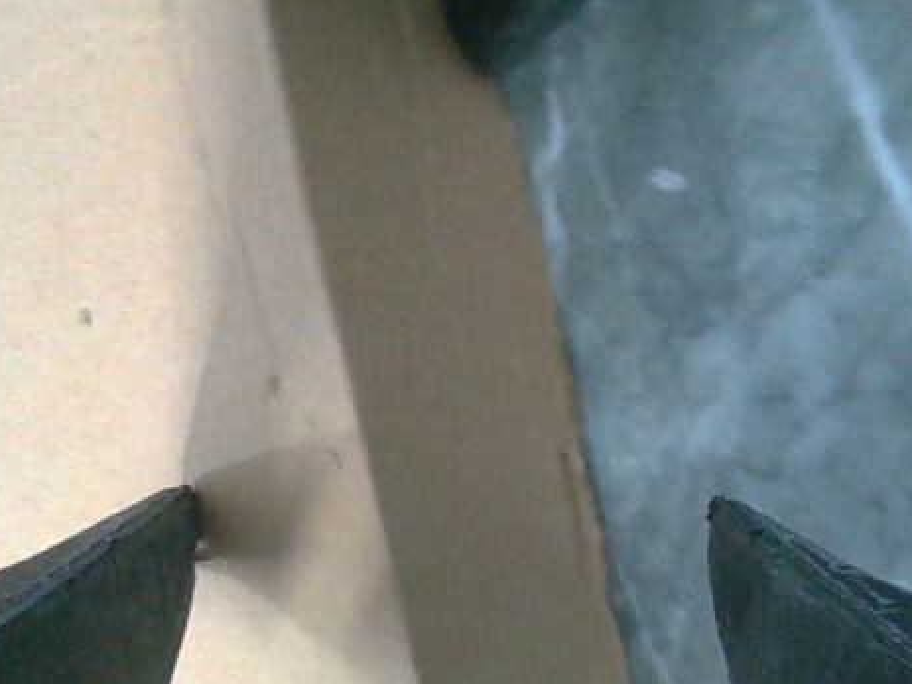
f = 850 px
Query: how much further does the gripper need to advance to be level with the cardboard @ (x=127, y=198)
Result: 0.029 m
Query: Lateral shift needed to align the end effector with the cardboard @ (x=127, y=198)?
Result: left by 0.052 m
